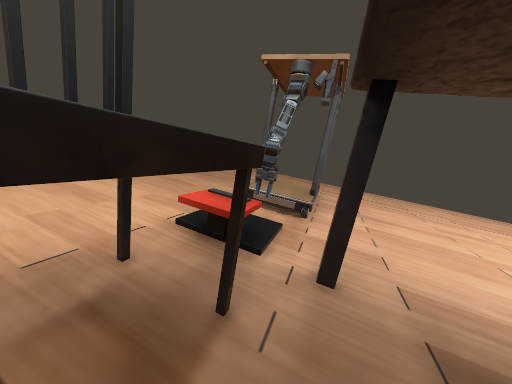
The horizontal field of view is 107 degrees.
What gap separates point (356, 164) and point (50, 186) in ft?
5.601

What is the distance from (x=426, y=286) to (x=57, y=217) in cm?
163.7

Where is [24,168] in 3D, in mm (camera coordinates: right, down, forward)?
(-125, -13, 102)

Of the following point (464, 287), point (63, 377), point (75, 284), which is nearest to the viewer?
point (63, 377)

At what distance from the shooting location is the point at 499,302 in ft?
2.560

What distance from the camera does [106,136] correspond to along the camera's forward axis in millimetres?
134

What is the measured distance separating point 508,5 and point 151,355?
83.3cm

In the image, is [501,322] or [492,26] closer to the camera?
[492,26]

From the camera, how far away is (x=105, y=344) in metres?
0.390

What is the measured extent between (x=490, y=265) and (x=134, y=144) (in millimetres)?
1886

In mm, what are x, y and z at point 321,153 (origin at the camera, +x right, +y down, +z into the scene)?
(528, -310, 1519)

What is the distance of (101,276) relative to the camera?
0.560 metres

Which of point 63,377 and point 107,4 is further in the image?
point 107,4

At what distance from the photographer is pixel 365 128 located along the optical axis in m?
0.574

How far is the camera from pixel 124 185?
0.578 metres

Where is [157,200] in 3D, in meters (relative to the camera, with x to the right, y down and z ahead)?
(-0.659, 0.057, 1.260)

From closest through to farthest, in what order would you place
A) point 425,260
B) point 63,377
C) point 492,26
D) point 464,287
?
point 492,26 → point 63,377 → point 464,287 → point 425,260

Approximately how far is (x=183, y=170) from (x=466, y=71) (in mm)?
661

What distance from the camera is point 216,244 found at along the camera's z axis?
2.773 feet

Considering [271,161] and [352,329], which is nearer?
[352,329]

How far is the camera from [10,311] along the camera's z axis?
42.1 cm

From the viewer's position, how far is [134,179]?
167.4cm

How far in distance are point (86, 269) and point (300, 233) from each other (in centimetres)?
96.0
